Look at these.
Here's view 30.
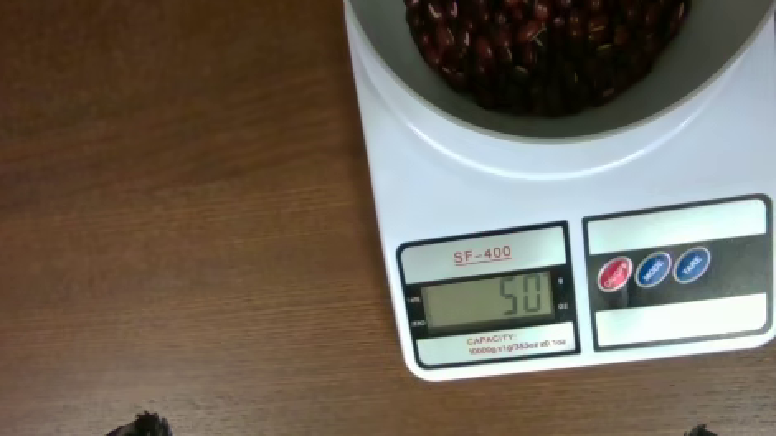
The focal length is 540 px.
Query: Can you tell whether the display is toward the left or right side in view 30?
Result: right
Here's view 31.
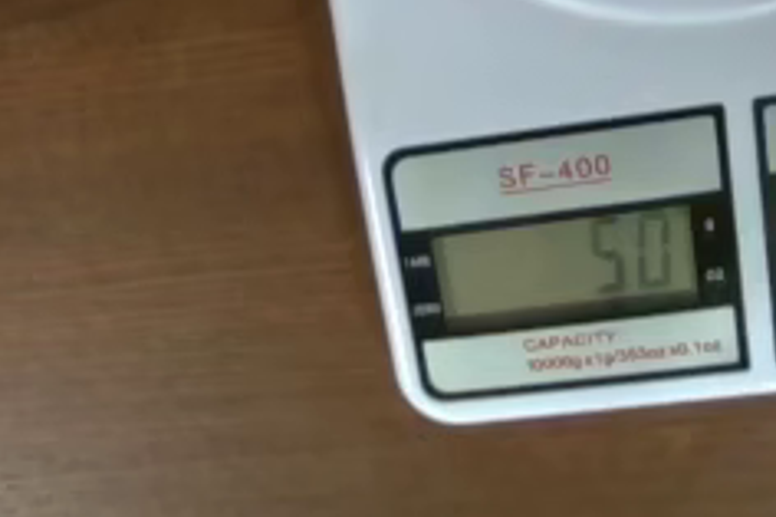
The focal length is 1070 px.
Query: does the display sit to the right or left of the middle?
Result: right
